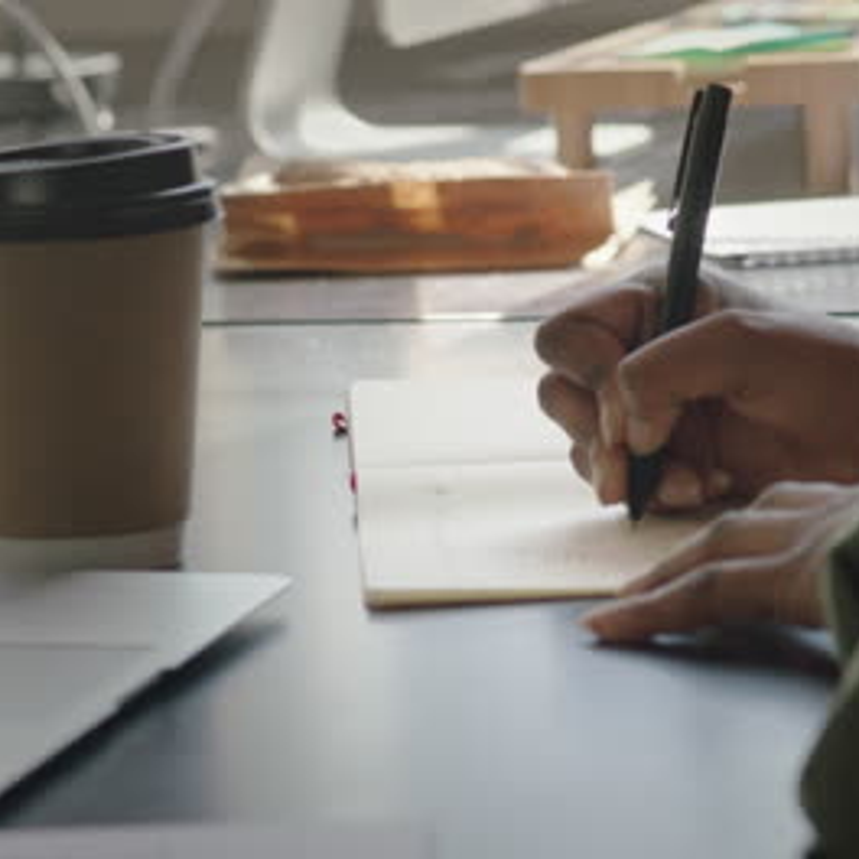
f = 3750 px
> Estimate the physical length of the black pen at column 684, row 248 from the picture. [mm] Use a full sentence.
The maximum extent of the black pen at column 684, row 248 is roughly 138 mm.
> Figure out whether the black pen at column 684, row 248 or the notebook at column 854, row 229 is nearer the camera. Use a full sentence.
Out of the notebook at column 854, row 229 and the black pen at column 684, row 248, closest to the camera is the black pen.
> Planning a pinch grasp: is the black pen at column 684, row 248 narrower than the 20 mm finger gap? Write 1 for yes and 0 for no.
1
> Range to the disposable coffee cup at column 69, row 343? [mm] Use a full sentence.
The depth of the disposable coffee cup at column 69, row 343 is 1071 mm.
